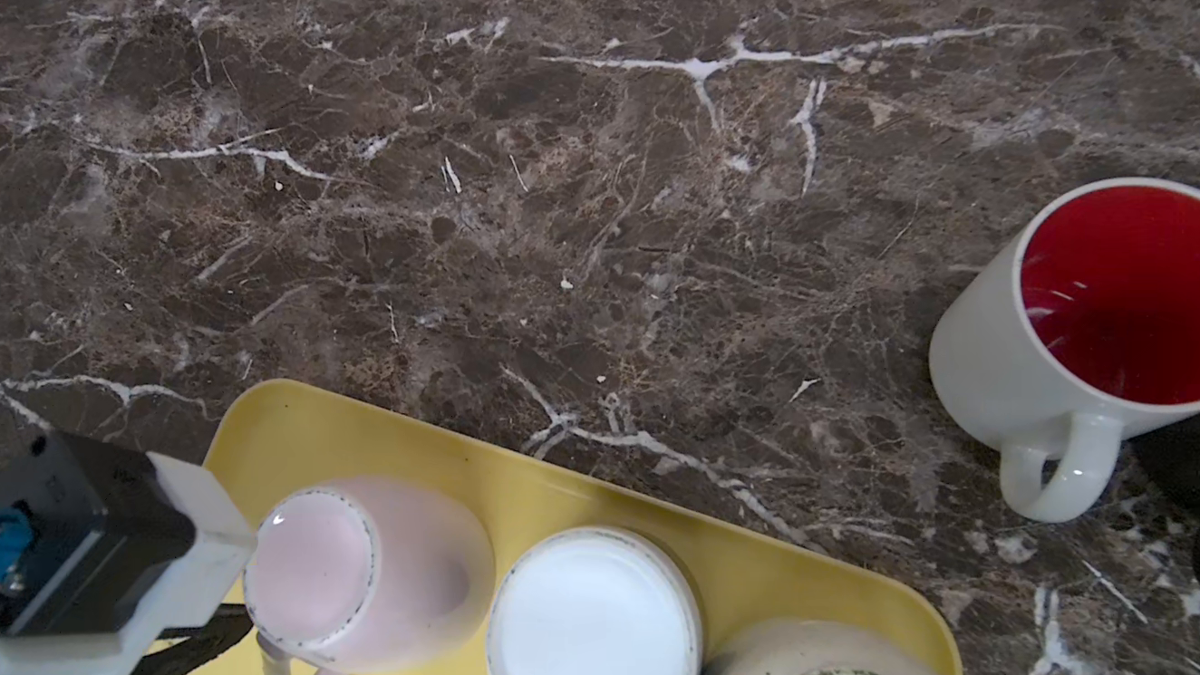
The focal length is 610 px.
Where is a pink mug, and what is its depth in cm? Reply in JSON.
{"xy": [370, 573], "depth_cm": 21.0}
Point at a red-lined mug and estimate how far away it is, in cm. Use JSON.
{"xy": [1119, 323], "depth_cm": 27.0}
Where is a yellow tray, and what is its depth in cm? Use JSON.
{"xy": [297, 433], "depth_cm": 34.5}
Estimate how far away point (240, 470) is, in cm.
34.5
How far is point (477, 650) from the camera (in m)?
0.298
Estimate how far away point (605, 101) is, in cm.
37.1
